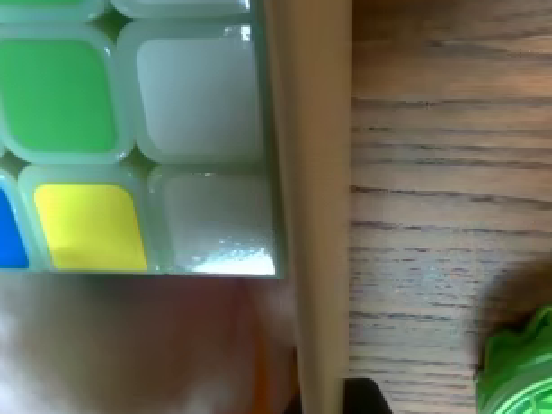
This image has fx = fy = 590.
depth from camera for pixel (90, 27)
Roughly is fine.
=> approximately 0.08 m
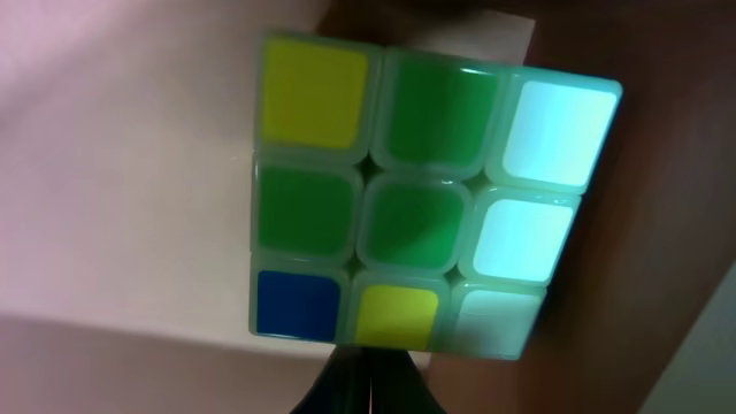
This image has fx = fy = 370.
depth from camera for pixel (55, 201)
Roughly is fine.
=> approximately 0.12 m
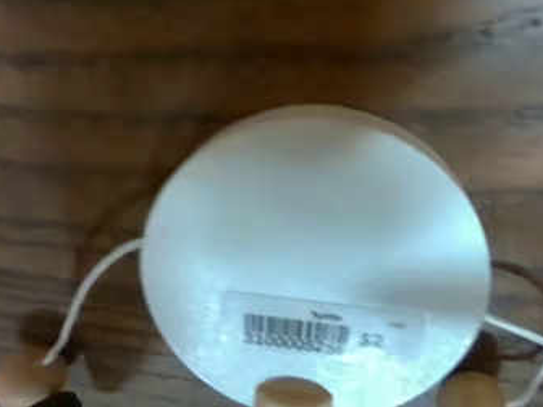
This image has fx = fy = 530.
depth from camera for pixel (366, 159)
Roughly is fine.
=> approximately 0.07 m
